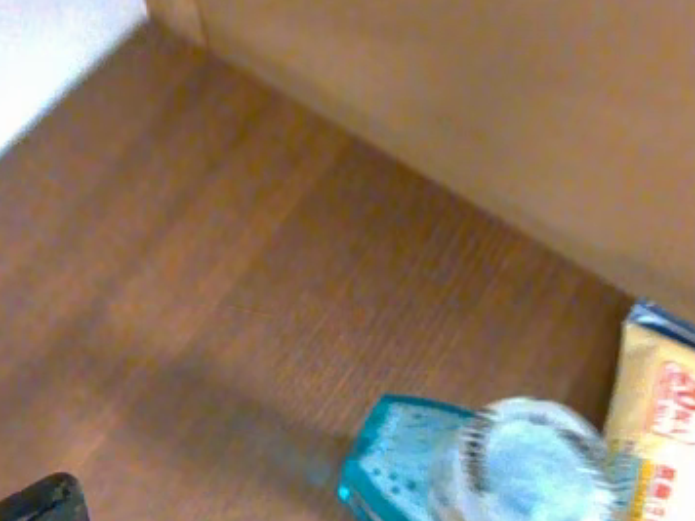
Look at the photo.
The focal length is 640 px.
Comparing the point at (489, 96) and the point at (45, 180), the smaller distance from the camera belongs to the point at (489, 96).
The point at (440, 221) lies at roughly 33.6 cm from the camera.
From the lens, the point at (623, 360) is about 29.0 cm away.
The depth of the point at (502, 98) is 28.0 cm.
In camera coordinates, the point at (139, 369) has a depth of 30.3 cm.
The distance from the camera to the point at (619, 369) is 28.7 cm.
